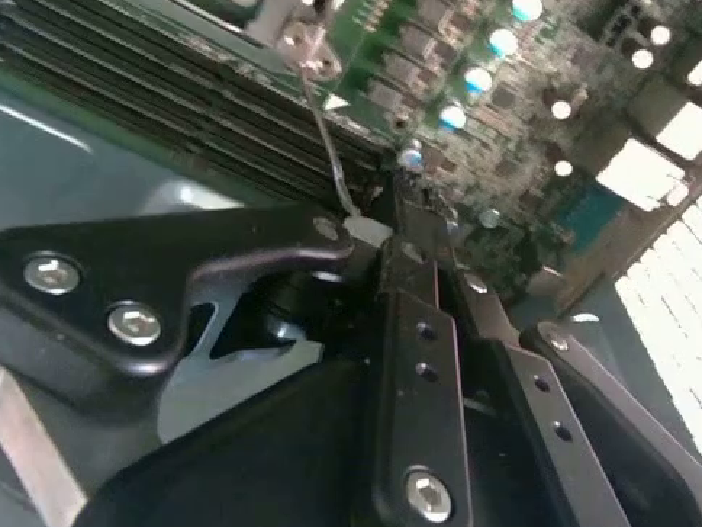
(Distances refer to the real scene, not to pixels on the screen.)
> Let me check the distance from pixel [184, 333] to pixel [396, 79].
137 millimeters
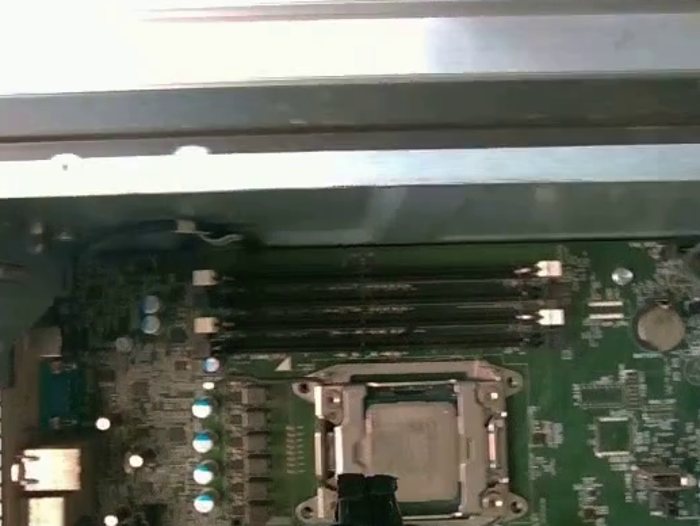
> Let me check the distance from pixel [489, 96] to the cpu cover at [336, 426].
173 millimeters
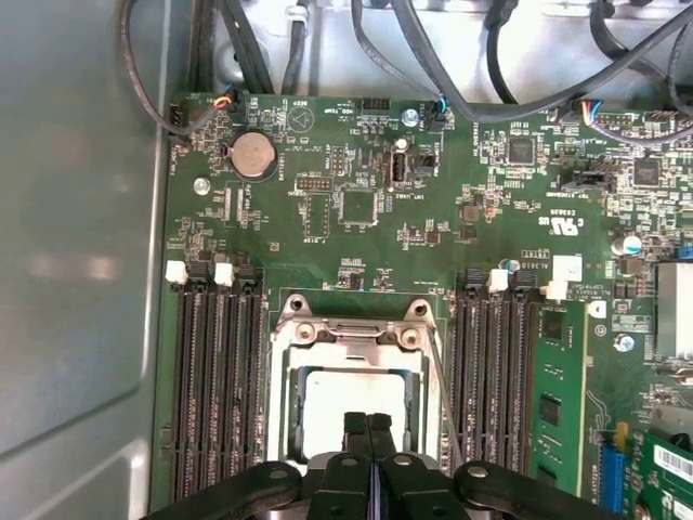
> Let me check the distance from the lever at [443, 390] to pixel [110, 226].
151 millimeters
